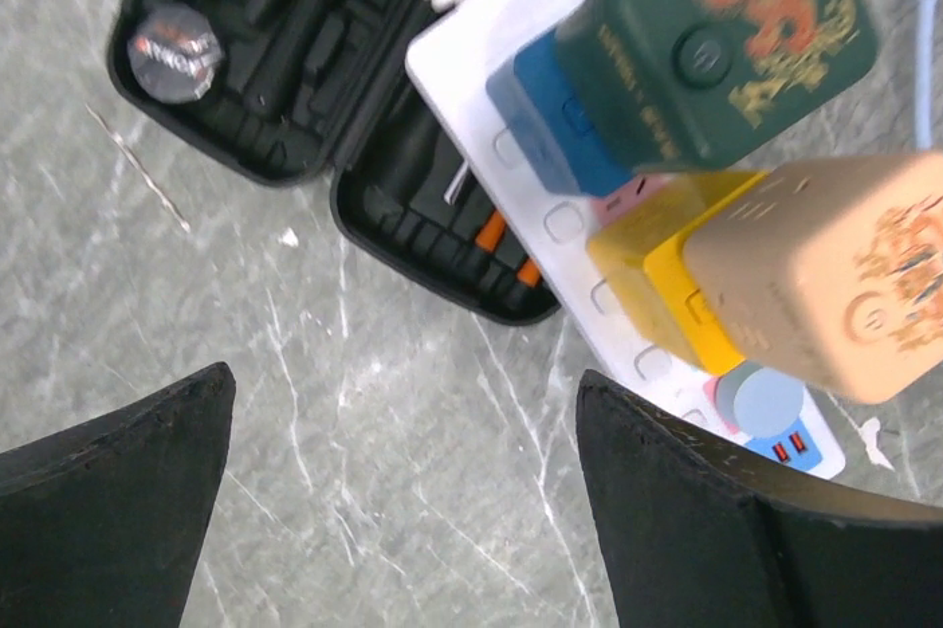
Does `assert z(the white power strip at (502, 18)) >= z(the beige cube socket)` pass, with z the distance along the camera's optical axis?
yes
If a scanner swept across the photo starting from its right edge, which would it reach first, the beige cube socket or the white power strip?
the beige cube socket
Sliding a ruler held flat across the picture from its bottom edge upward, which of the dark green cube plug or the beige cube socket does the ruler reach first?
the beige cube socket
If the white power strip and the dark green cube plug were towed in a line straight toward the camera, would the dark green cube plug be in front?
yes
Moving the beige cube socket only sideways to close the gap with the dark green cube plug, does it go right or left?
left
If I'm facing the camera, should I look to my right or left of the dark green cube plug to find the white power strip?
right
